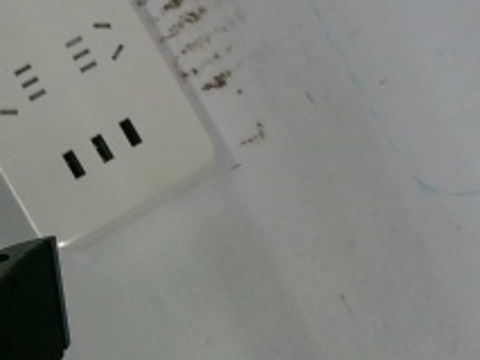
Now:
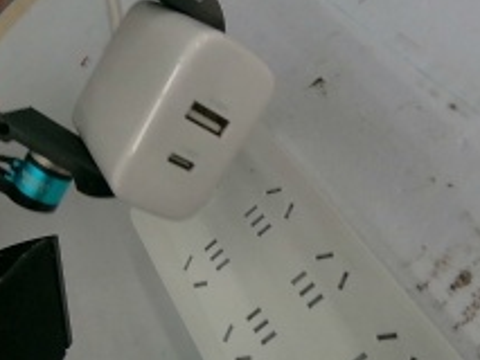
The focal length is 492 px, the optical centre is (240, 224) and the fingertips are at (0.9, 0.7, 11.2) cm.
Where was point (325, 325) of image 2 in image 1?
[48, 8]
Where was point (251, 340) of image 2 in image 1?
out of view
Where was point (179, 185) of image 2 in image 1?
out of view
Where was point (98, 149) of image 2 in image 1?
out of view
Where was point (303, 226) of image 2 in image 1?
out of view
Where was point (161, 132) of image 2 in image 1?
out of view
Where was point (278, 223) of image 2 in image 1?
out of view
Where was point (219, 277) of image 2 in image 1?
out of view
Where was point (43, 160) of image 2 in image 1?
out of view
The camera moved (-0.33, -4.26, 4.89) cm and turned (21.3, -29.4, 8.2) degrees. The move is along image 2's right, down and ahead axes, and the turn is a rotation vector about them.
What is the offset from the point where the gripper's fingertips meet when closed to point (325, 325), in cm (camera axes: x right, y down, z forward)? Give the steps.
Same point in image 1: (48, 8)
Lens distortion: small
Without the rotation = (48, 8) rotated by (-21.3, 29.4, -8.2) degrees = (304, 221)
Disparity in y = 221 − 325 = -104 px
Pixels from centre = 221 − 224 = -3 px
Depth = (focal length × move down − pixels from centre × move ahead) / disparity = (492 × (-4.26) − (-3) × 4.89) / (-104) = (-2095.92 − (-14.67)) / (-104) = -2081.25 / (-104) = 20.0 cm
Right of the camera = (x − centre x) × depth / focal length = (325 − 240) × 20.0 / 492 = 3.5 cm
Down from the camera = (y − centre y) × depth / focal length = (325 − 224) × 20.0 / 492 = 4.1 cm
From the fingertips = (right, down, depth) − fingertips = (3.5, 4.1, 20.0) − (0.9, 0.7, 11.2) = (2.6, 3.4, 8.8) cm
Between the fingers? no
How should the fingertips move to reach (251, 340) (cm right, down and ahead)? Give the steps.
Same point in image 1: out of view, so can't triangulate
Estimated depth ≈ 20.8 cm
Right of the camera = (x − centre x) × depth / focal length = (251 − 240) × 20.8 / 492 = 0.5 cm
Down from the camera = (y − centre y) × depth / focal length = (340 − 224) × 20.8 / 492 = 4.9 cm
From the fingertips = (right, down, depth) − fingertips = (0.5, 4.9, 20.8) − (0.9, 0.7, 11.2) = (-0.4, 4.2, 9.6) cm
Between the fingers? no
